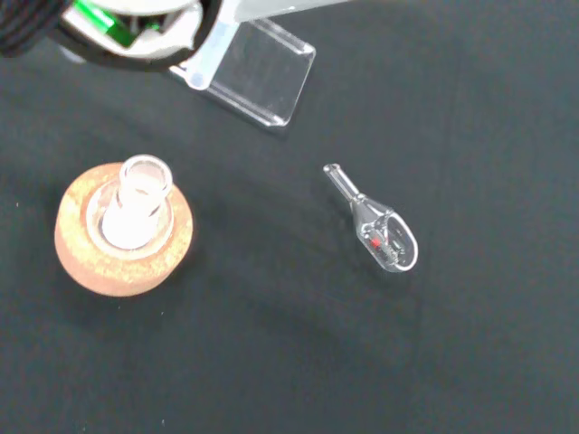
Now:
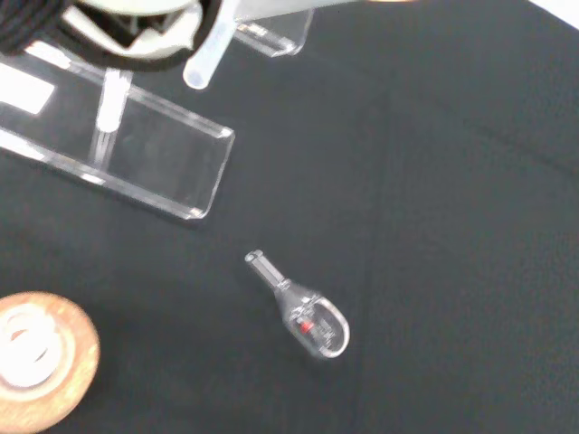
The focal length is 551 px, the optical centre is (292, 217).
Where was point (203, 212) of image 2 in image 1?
[284, 121]
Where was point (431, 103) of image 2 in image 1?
[503, 49]
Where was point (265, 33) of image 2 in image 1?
out of view
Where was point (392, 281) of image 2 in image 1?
[458, 212]
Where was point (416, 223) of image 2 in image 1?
[484, 161]
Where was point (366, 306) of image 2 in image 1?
[433, 231]
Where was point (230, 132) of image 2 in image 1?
[311, 49]
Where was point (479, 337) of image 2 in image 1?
[539, 276]
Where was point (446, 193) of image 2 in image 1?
[513, 137]
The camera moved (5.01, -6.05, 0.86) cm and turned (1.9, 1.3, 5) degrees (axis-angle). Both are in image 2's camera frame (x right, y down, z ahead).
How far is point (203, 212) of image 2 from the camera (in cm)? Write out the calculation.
In image 1: (284, 121)
Lens distortion: small
Without the rotation = (284, 121) rotated by (-1.9, -1.3, -5) degrees = (264, 141)
Parallax in y = 141 - 212 = -71 px
Pixels from centre = 141 - 217 = -76 px
Depth = (focal length * move down - pixels from centre * move ahead) / parallax = (551 * (-6.05) - (-76) * 0.86) / (-71) = (-3333.55 - (-65.36)) / (-71) = -3268.19 / (-71) = 46.0 cm
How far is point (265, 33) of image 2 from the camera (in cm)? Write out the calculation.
In image 1: out of view, so can't triangulate
Estimated depth ~ 31.0 cm
